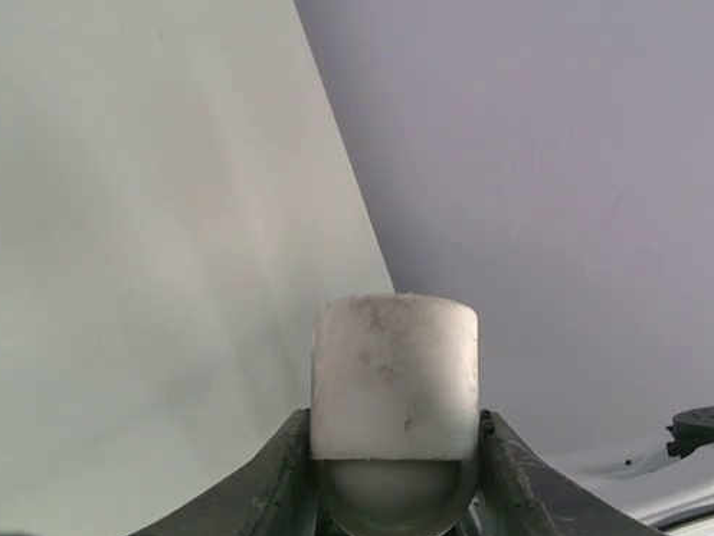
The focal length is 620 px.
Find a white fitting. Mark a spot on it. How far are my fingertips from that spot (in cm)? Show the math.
Where the fingertips would meet: pixel (401, 422), depth ≈ 14.9 cm
White fitting: pixel (393, 349), depth ≈ 12.2 cm
Ahead = object depth − fingertip depth = 12.2 − 14.9 = -2.7 cm
Right of the fingertips ≈ -0.1 cm
Down from the fingertips ≈ -1.7 cm
Distance = √(ahead² + right² + down²) = √((-2.7)² + (-0.1)² + (-1.7)²) = 3.2 cm
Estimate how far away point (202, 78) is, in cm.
59.0
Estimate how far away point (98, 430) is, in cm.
44.3
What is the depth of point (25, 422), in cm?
39.9
